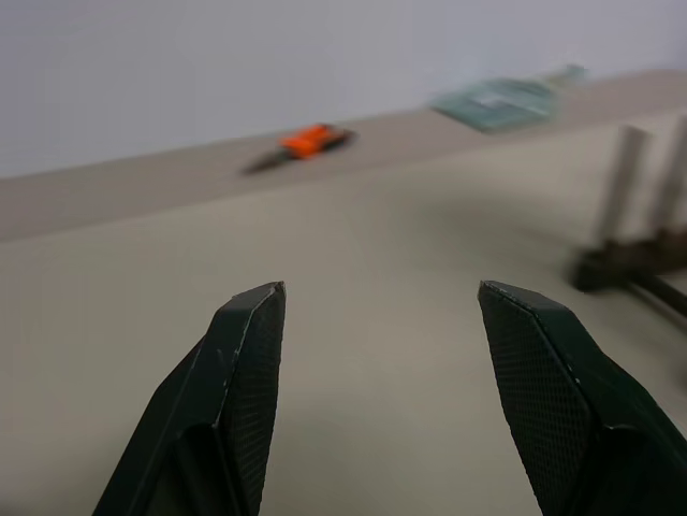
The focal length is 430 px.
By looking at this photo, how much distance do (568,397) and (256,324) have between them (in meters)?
0.053

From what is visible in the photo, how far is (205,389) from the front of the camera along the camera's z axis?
6.3 centimetres

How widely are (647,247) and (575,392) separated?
251mm

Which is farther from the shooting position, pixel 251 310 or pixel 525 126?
pixel 525 126

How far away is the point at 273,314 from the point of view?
0.300 feet

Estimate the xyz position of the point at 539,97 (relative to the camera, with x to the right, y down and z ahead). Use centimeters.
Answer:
(26.1, -21.8, 55.8)

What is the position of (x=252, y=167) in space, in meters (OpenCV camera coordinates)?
(-0.100, -0.104, 0.469)

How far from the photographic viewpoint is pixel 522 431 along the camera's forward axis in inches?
3.15

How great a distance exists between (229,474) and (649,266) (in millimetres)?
273

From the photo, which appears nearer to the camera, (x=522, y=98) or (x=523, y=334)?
(x=523, y=334)

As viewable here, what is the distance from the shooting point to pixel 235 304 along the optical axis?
0.081m

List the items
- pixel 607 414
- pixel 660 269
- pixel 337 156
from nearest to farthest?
pixel 607 414, pixel 660 269, pixel 337 156

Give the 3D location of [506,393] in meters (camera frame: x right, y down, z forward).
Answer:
(0.034, 0.028, 0.089)

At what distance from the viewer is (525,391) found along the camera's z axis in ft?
0.258

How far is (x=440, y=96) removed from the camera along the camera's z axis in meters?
0.630

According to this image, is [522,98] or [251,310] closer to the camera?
[251,310]

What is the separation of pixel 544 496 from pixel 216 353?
0.198ft

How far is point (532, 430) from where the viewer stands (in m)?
0.076

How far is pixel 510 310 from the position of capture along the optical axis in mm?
86

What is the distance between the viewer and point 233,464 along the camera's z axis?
63 mm

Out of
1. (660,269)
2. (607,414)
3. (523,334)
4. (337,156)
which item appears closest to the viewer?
(607,414)
